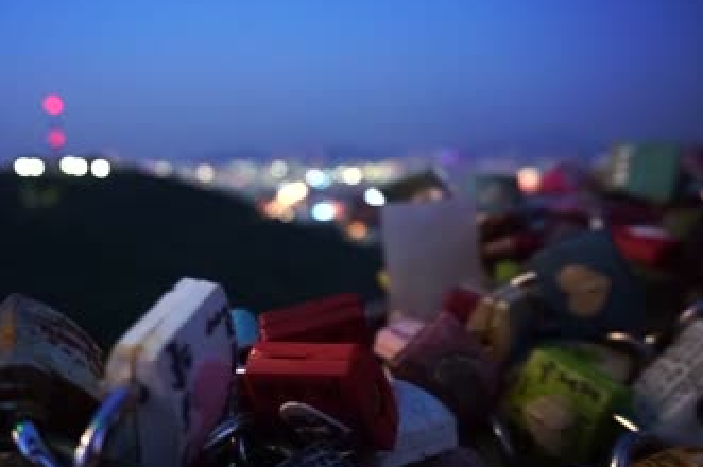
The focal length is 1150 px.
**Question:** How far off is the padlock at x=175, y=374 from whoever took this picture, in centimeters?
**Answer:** 29.9 cm, roughly.

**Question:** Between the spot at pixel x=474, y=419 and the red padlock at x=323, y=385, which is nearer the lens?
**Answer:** It looks like the red padlock at x=323, y=385 is nearer.

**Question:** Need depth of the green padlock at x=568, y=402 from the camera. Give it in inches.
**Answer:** 15.7 in, roughly.

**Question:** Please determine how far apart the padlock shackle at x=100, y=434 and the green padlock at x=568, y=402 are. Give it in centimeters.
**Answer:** Looks like 19.3 cm.

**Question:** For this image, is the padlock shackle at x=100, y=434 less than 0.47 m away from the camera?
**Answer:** Yes.

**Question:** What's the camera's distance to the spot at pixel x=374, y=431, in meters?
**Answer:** About 0.325 m.

